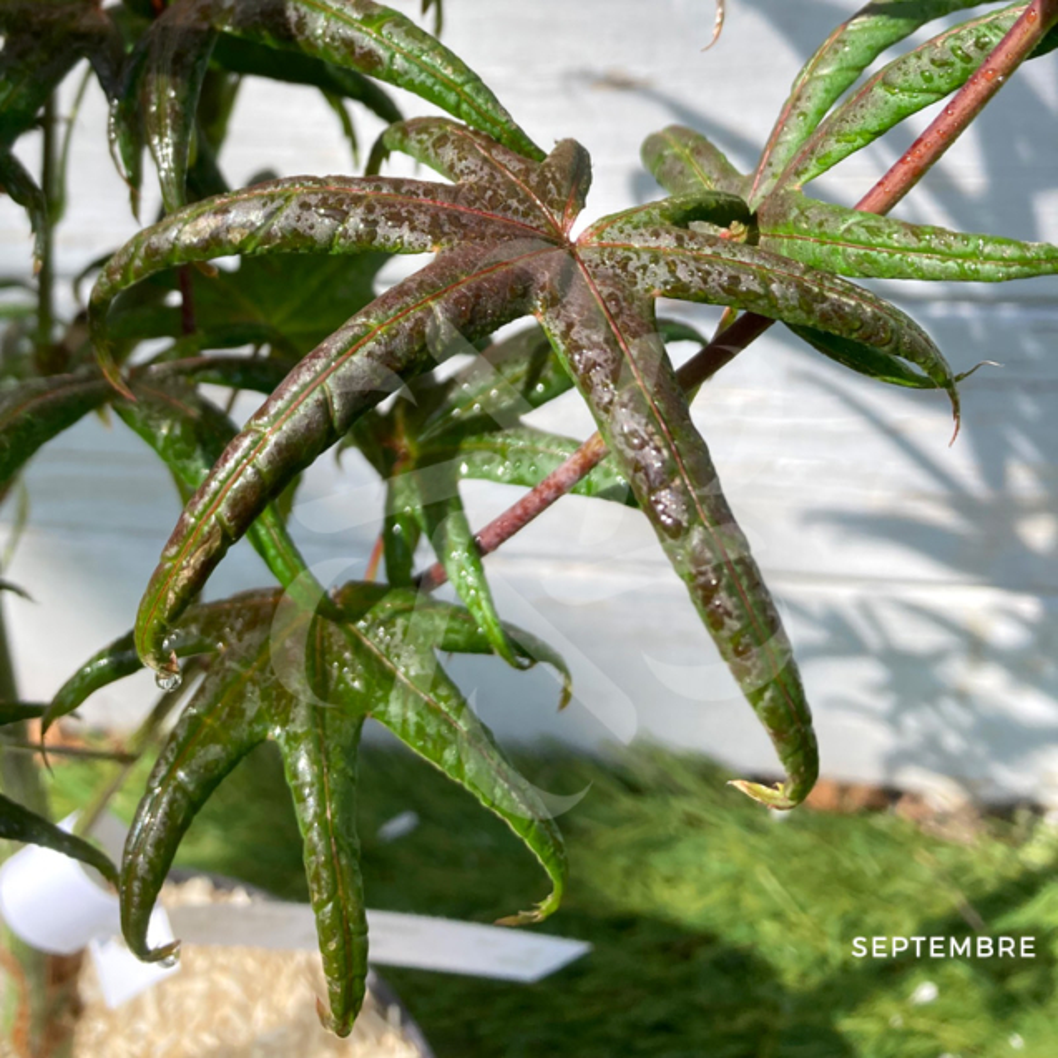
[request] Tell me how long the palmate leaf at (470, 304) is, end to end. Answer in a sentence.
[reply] I'd say 12.2 centimetres.
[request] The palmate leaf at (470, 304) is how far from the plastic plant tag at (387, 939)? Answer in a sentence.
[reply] It comes to 18.3 centimetres.
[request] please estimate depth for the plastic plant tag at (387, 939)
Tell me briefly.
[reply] Estimated at 33.4 centimetres.
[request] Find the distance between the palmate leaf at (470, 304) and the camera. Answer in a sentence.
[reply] It's roughly 20.3 centimetres from the lens.
